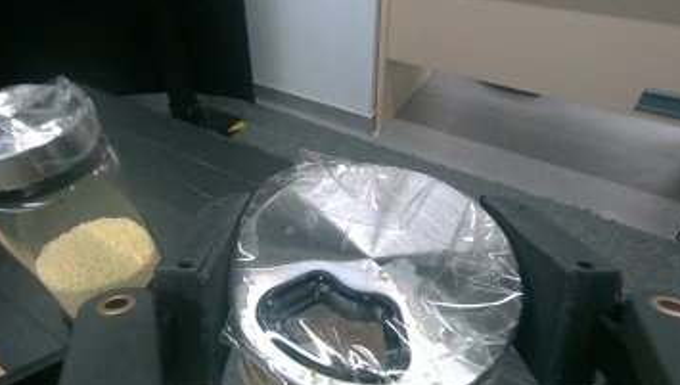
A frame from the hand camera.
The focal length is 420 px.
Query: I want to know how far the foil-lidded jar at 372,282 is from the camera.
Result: 78 millimetres
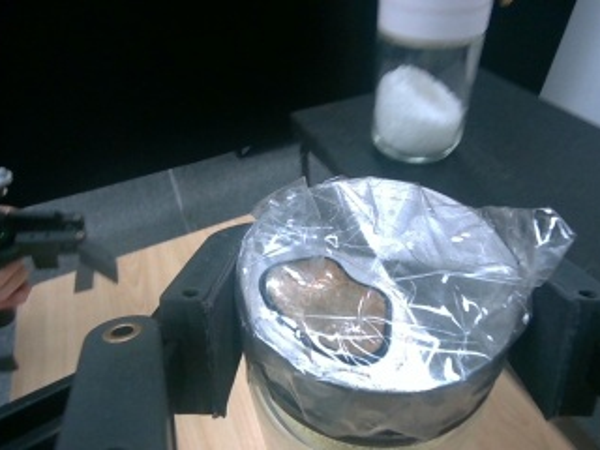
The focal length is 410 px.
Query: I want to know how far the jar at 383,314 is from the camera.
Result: 71 millimetres
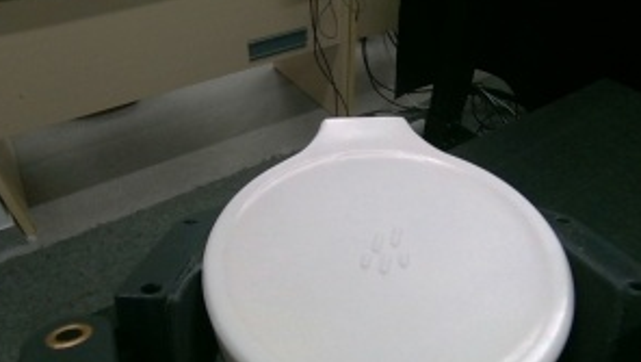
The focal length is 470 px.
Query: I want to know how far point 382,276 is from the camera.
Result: 75 millimetres
